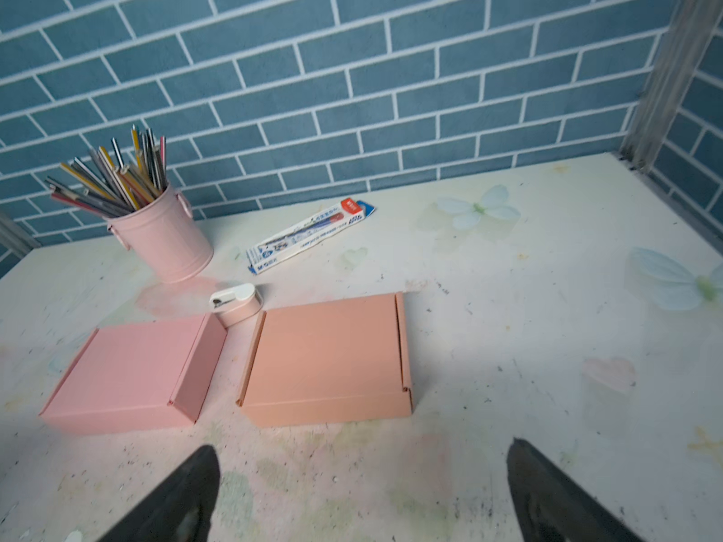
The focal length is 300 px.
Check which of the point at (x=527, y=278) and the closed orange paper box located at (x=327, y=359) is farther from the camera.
My answer is the point at (x=527, y=278).

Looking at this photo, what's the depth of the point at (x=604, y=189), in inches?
Depth: 17.1 inches.

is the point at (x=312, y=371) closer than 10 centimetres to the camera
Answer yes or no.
No.

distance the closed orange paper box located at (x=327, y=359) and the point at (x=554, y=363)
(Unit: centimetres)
I get 21.0 centimetres.

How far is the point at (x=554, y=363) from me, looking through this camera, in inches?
Approximately 11.1 inches.

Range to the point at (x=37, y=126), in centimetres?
The point at (x=37, y=126) sits about 52.3 centimetres away.

